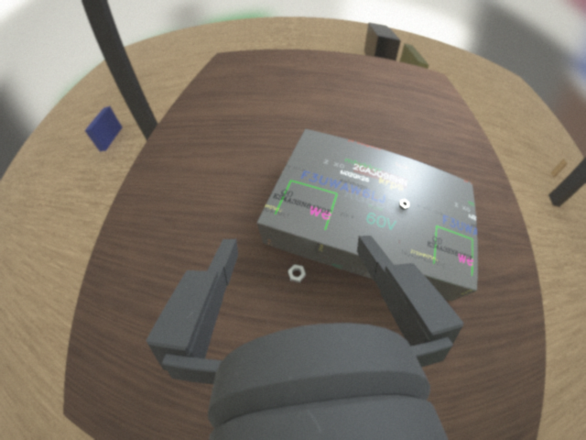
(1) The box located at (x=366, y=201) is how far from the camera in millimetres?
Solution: The box located at (x=366, y=201) appears at a camera distance of 238 millimeters.
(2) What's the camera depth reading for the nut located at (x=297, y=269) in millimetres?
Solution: The nut located at (x=297, y=269) has a depth from the camera of 252 millimeters.
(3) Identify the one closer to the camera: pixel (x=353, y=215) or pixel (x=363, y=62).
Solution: In the comparison between pixel (x=353, y=215) and pixel (x=363, y=62), the closer to the camera is pixel (x=353, y=215).
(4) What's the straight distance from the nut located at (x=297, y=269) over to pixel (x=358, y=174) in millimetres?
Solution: Between the nut located at (x=297, y=269) and pixel (x=358, y=174), the distance is 124 millimeters.
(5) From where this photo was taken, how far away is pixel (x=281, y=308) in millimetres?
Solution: The depth of pixel (x=281, y=308) is 235 millimeters.
